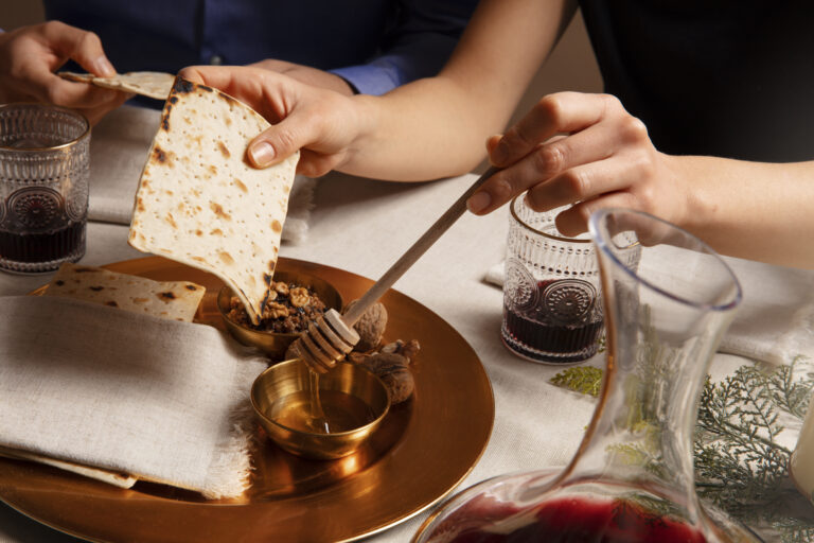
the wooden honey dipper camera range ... 667 mm
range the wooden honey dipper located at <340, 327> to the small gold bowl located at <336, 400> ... 50 mm
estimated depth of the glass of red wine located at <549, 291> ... 744 mm
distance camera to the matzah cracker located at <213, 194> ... 718 mm
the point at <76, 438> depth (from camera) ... 634 mm
